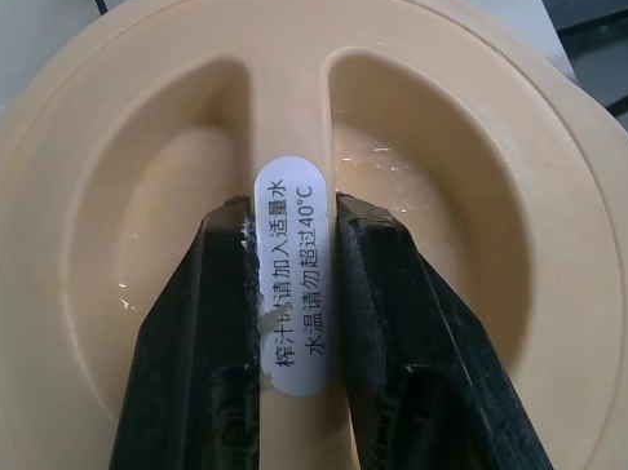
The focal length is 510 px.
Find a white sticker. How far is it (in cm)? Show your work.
Pixel: (291, 267)
Edge pixels: (289, 156), (300, 395)
Apparent span = sqrt((300 - 289)^2 + (395 - 156)^2) = 239 px
Actual span: about 4.1 cm
Depth = focal length * actual span / apparent span = 510 * 4.1 / 239 = 8.7 cm
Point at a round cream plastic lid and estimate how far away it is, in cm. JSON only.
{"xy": [321, 119], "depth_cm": 9.8}
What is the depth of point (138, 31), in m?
0.11
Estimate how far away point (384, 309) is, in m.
0.07
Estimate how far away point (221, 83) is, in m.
0.11
